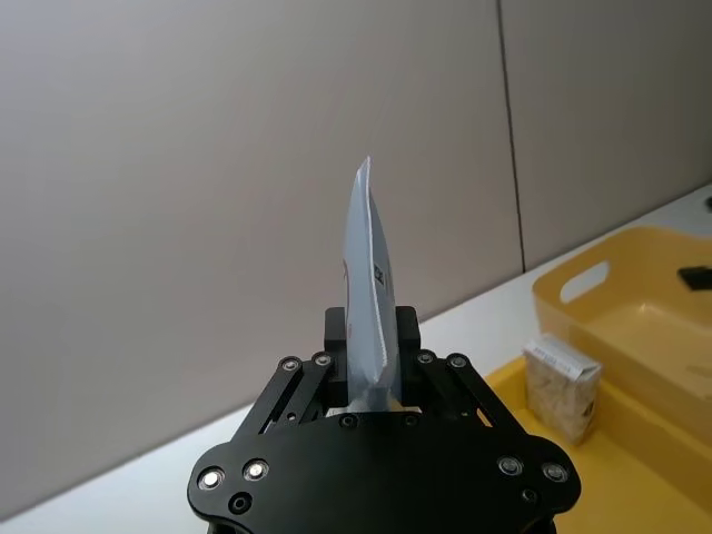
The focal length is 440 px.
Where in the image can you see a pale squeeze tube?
(369, 277)

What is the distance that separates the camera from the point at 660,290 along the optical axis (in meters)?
0.545

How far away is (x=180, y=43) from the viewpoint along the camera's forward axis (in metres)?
0.392

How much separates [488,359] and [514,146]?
0.289m

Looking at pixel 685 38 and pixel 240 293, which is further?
pixel 685 38

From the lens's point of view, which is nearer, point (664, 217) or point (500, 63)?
point (500, 63)

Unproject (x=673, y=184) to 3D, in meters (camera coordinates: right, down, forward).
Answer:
(0.557, -0.148, 0.757)

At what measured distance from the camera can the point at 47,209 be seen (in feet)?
1.287

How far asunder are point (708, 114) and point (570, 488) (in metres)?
0.860

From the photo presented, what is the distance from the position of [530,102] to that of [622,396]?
37.1 cm

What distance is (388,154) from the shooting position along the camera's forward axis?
1.696 ft

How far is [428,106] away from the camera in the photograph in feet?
1.678

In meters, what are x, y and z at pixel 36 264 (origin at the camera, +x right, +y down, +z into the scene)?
(-0.297, -0.004, 0.404)

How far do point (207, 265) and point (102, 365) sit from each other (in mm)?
157

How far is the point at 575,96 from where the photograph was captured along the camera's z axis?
22.95 inches

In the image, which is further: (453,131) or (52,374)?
(453,131)

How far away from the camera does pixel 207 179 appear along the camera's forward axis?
0.445 metres

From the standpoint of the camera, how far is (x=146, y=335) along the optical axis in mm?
481
